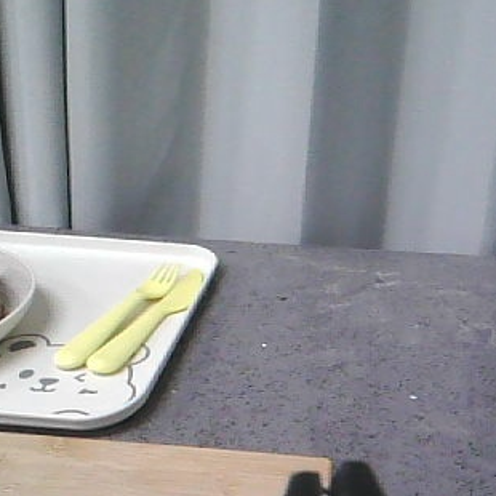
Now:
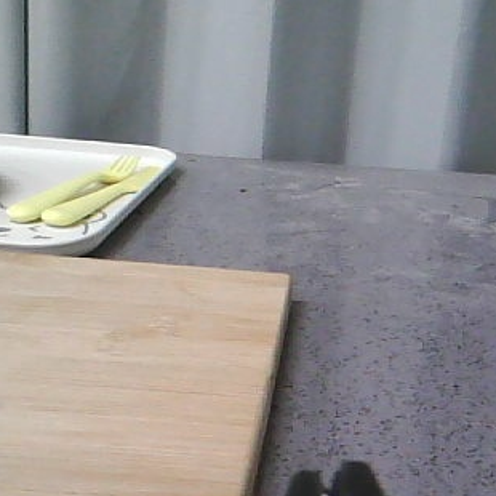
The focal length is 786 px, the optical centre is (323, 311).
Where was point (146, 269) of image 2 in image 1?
[189, 458]
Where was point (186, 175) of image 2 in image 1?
[227, 276]
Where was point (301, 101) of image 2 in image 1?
[341, 185]
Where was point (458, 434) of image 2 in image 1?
out of view
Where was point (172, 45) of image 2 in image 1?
[210, 129]
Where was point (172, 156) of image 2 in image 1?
[213, 257]
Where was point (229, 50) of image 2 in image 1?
[268, 137]
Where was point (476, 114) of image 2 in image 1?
out of view
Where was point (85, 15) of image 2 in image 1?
[125, 106]
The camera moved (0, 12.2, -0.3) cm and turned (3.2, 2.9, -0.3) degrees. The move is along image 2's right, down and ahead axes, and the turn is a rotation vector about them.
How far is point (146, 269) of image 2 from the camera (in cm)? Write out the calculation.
Same point in image 1: (189, 458)
Lens distortion: small
Without the rotation = (189, 458) rotated by (-3.2, -2.9, 0.3) degrees = (145, 505)
Shift in y = 505 - 269 = 236 px
Pixels from centre = 505 - 311 = 194 px
Depth = (focal length * move down - pixels from centre * move ahead) / shift = (786 * 12.2 - 194 * (-0.3)) / 236 = (9589.2 - (-58.2)) / 236 = 9647.4 / 236 = 40.9 cm
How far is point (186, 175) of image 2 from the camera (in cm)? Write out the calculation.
Same point in image 1: (227, 276)
Lens distortion: small
Without the rotation = (227, 276) rotated by (-3.2, -2.9, 0.3) degrees = (187, 319)
Shift in y = 319 - 175 = 144 px
Pixels from centre = 319 - 311 = 8 px
Depth = (focal length * move down - pixels from centre * move ahead) / shift = (786 * 12.2 - 8 * (-0.3)) / 144 = (9589.2 - (-2.4)) / 144 = 9591.6 / 144 = 66.6 cm
